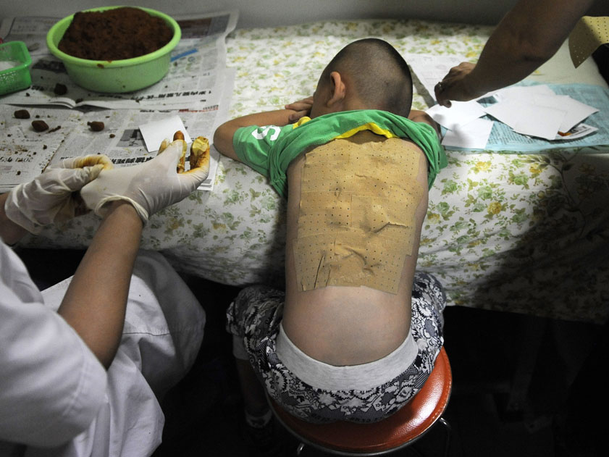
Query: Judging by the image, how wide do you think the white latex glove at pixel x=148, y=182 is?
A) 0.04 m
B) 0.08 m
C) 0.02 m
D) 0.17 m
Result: B)
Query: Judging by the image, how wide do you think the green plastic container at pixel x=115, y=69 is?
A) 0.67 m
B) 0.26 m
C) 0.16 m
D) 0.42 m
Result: B)
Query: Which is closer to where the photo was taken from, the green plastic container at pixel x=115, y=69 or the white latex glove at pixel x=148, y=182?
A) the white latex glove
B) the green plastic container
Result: A)
